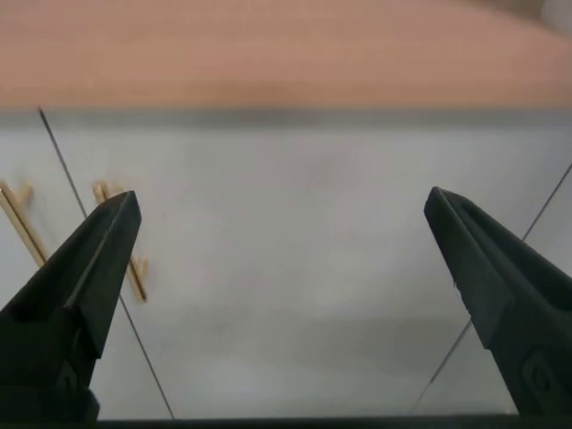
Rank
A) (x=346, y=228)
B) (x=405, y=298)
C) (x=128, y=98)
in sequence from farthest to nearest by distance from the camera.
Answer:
(x=405, y=298) > (x=346, y=228) > (x=128, y=98)

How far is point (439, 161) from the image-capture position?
30.0 centimetres

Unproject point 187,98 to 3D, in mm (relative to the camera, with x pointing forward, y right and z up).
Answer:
(240, -62, 73)

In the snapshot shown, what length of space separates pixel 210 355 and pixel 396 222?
32.7cm

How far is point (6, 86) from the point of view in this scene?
0.749ft

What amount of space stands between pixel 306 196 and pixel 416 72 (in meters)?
0.12

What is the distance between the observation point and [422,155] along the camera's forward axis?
29.5 cm

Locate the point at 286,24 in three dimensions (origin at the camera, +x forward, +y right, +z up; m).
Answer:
(0.296, -0.001, 0.144)

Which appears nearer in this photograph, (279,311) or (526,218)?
(526,218)

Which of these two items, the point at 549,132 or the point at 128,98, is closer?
the point at 128,98

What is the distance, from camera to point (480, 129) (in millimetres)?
282

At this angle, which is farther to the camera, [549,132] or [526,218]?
[526,218]

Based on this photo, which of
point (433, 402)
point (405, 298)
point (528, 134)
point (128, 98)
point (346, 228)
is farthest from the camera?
point (433, 402)

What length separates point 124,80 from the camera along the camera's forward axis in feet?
0.76

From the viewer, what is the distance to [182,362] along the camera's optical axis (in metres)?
0.54

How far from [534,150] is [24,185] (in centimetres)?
39.1

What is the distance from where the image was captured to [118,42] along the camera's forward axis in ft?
0.87

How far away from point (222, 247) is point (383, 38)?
0.21m

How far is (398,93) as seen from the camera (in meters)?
0.25

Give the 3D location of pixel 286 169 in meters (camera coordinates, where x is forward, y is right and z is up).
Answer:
(0.297, -0.001, 0.034)

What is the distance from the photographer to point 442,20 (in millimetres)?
311

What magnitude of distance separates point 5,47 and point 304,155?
0.735 ft

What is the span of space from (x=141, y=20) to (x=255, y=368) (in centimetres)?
46.5
